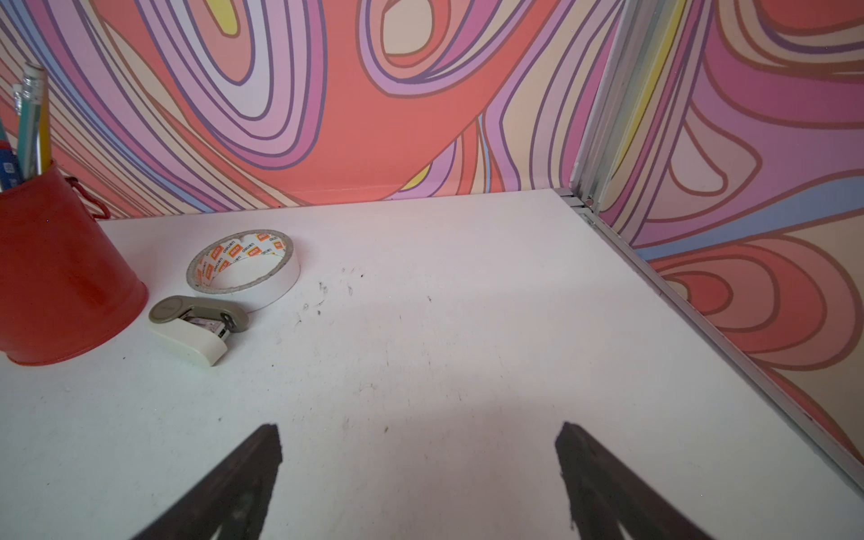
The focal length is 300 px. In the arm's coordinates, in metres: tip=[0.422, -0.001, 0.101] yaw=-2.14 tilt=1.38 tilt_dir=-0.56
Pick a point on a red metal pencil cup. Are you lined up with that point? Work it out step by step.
Red metal pencil cup: at (73, 295)
Spot straight below the gripper: (415, 533)
Offset right in the picture: about -0.245 m
Offset up in the picture: about 0.120 m
Picture right, in the arm's axes = (cos(yaw), sin(yaw)) = (cos(-2.14), sin(-2.14)) = (-0.539, -0.842)
Picture up, in the arm's axes = (-sin(yaw), cos(yaw)) = (0.842, -0.539)
Move = offset right * picture right + offset up * picture up = -0.245 * (-0.539, -0.842) + 0.120 * (0.842, -0.539) = (0.233, 0.142) m
New position = tip + move = (0.422, -0.001) + (0.233, 0.142) = (0.655, 0.141) m
Distance to move = sqrt(0.233^2 + 0.142^2) = 0.273 m
Lined up (within 0.02 m)? 0.273 >= 0.02, so no
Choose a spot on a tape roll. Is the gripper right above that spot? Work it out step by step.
Tape roll: at (244, 271)
Spot straight below the gripper: (415, 533)
Offset right in the picture: about -0.170 m
Offset up in the picture: about 0.197 m
Picture right, in the arm's axes = (cos(yaw), sin(yaw)) = (cos(-2.14), sin(-2.14)) = (-0.539, -0.842)
Picture up, in the arm's axes = (-sin(yaw), cos(yaw)) = (0.842, -0.539)
Move = offset right * picture right + offset up * picture up = -0.170 * (-0.539, -0.842) + 0.197 * (0.842, -0.539) = (0.258, 0.037) m
New position = tip + move = (0.422, -0.001) + (0.258, 0.037) = (0.680, 0.036) m
Distance to move = sqrt(0.258^2 + 0.037^2) = 0.261 m
Lined up (within 0.02 m)? 0.261 >= 0.02, so no
